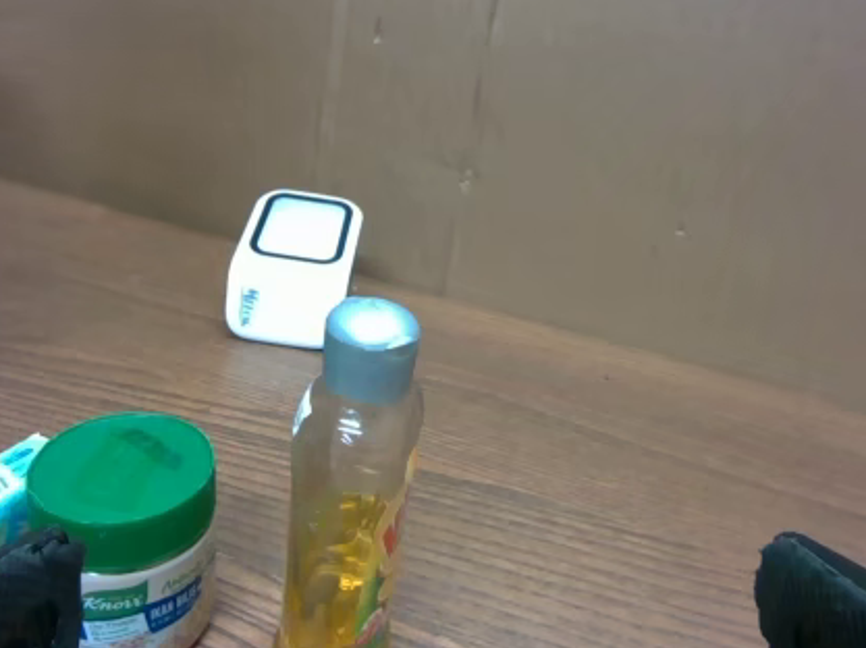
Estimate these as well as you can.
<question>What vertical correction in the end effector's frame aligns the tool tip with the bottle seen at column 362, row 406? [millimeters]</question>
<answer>Down by 45 mm.</answer>
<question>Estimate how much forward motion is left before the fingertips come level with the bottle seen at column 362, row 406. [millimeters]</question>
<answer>Approx. 113 mm.</answer>
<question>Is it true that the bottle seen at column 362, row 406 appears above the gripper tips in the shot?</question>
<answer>Yes.</answer>
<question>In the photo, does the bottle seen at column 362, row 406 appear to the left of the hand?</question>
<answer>Yes.</answer>
